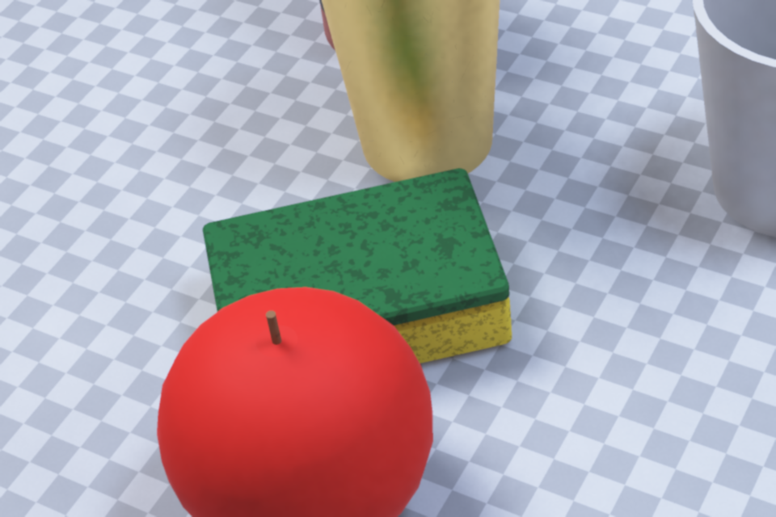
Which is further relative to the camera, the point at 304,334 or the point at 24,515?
the point at 24,515

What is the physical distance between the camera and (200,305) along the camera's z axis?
486 mm

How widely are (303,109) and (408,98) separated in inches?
3.00

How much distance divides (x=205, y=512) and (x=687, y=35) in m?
0.274

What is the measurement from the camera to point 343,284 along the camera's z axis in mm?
450

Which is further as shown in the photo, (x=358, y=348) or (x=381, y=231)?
(x=381, y=231)

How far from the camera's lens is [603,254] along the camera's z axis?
0.484 m

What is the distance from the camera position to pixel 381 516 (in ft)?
1.271

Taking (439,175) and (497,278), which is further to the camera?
(439,175)

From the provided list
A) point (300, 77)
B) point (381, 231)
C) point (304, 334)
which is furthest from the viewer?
point (300, 77)

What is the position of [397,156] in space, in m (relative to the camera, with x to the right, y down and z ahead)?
(0.003, -0.034, 0.506)

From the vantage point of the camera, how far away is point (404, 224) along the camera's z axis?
465 millimetres

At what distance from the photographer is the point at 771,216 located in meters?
0.476

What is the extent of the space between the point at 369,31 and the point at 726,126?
112mm

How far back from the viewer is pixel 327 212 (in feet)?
1.548

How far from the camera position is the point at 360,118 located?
50.4cm

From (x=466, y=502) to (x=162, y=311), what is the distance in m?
0.124

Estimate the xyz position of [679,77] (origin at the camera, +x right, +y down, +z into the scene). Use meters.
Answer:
(0.104, -0.065, 0.540)

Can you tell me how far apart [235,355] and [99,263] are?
0.450 feet

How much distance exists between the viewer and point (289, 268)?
0.457 meters

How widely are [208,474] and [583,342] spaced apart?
13.6 centimetres

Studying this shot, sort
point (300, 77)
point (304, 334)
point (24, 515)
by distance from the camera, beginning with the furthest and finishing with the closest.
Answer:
1. point (300, 77)
2. point (24, 515)
3. point (304, 334)

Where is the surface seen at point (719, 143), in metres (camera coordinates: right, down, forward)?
(0.102, -0.036, 0.469)
